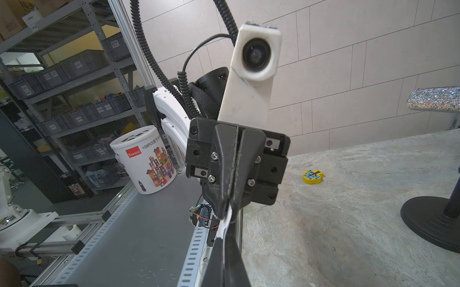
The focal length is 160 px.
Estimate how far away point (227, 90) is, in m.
0.15
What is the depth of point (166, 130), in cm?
37.6
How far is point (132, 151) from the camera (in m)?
0.59
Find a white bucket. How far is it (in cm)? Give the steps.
Location: (139, 148)
Edge pixels: (130, 131), (157, 190)
Size in pixels = √((157 − 130)² + (190 − 131)²) = 65 px
Physical size ≈ 26.3 cm
Distance = focal length × physical size / size in pixels = 160 × 26.3 / 65 = 64.7 cm
